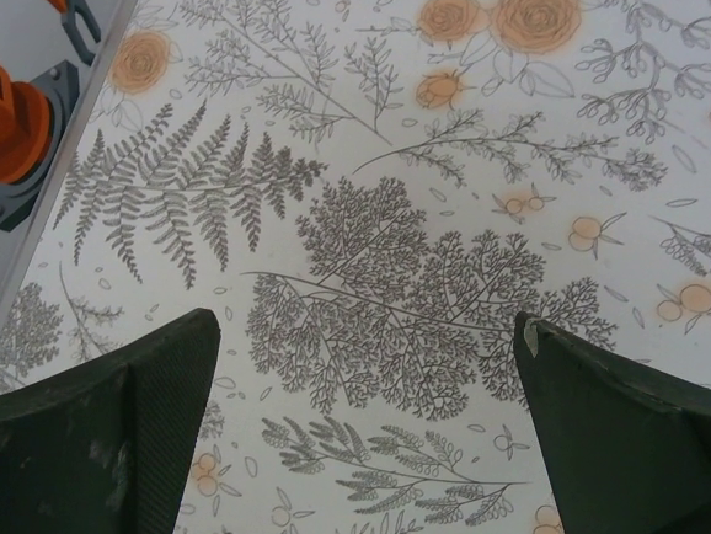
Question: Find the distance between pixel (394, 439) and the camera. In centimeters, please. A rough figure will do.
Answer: 20 centimeters

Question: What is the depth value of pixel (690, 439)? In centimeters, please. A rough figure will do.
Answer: 7 centimeters

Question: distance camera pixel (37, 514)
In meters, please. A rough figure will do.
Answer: 0.07 meters

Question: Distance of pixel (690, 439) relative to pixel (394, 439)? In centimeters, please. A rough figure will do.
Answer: 15 centimeters

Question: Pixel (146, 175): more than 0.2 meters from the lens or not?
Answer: yes

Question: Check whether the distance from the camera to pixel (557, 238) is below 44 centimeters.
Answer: yes

